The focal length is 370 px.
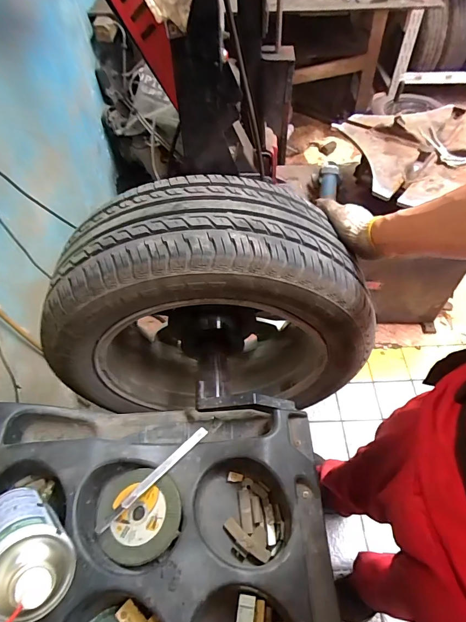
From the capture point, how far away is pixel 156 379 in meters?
0.856

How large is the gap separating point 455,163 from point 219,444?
3.795ft

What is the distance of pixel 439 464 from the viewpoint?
0.364 meters

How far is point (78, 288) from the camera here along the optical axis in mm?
521

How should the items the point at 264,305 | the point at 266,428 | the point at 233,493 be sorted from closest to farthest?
the point at 233,493
the point at 266,428
the point at 264,305

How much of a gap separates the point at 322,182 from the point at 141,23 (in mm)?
714

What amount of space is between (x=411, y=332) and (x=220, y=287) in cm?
136.2

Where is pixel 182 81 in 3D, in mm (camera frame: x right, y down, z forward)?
(-120, -547, 901)

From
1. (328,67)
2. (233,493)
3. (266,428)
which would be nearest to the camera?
(233,493)

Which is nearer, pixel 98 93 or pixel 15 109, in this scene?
pixel 15 109

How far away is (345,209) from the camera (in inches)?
23.86

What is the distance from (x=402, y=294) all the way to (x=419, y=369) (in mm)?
317

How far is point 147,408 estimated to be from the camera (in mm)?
826

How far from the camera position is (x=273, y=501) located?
0.457 metres

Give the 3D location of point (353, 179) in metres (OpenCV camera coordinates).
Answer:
(0.451, -0.491, 1.402)

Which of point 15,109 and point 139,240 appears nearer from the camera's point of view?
point 139,240

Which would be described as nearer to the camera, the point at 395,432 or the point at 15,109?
the point at 395,432

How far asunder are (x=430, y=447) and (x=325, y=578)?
178 millimetres

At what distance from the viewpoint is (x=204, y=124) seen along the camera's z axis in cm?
97.4

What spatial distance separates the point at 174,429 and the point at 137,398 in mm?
324

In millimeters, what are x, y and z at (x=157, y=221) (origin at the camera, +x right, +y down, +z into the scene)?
(-104, -122, 512)

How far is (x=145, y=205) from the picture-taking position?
1.783ft

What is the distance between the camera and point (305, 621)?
1.153 ft
